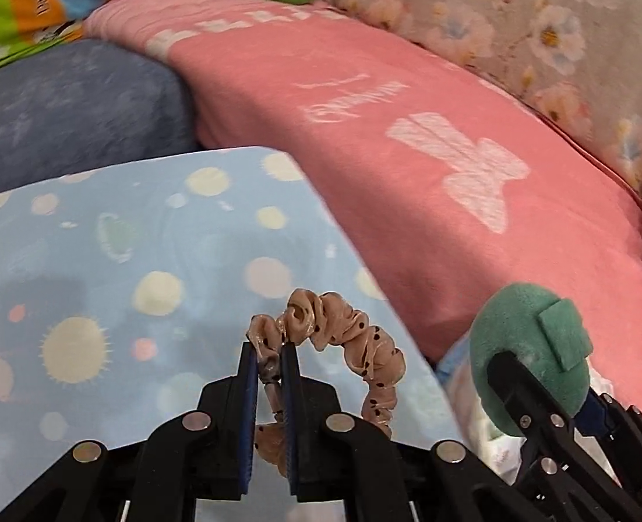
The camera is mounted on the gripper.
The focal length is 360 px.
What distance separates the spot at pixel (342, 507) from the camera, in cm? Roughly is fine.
About 23 cm
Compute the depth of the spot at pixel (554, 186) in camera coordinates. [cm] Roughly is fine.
About 58 cm
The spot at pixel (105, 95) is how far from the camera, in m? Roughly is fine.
About 0.50 m
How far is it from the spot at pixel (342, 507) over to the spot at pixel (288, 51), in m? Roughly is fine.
About 0.71 m
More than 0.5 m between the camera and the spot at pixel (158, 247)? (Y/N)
N
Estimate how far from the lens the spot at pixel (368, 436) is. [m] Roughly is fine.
About 0.07 m
